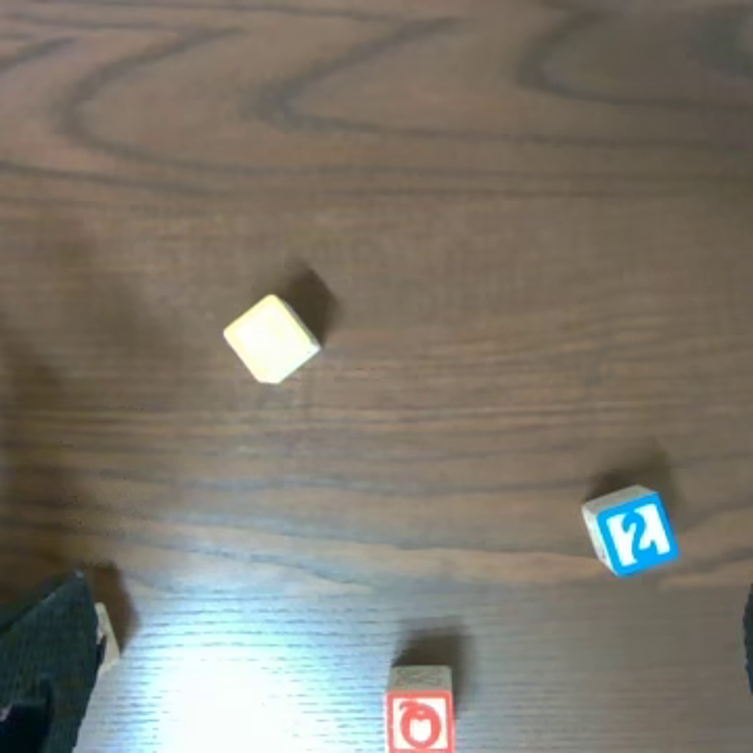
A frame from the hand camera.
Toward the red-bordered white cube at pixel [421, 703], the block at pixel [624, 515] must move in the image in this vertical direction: down.
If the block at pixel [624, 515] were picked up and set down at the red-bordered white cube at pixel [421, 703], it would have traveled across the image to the left.
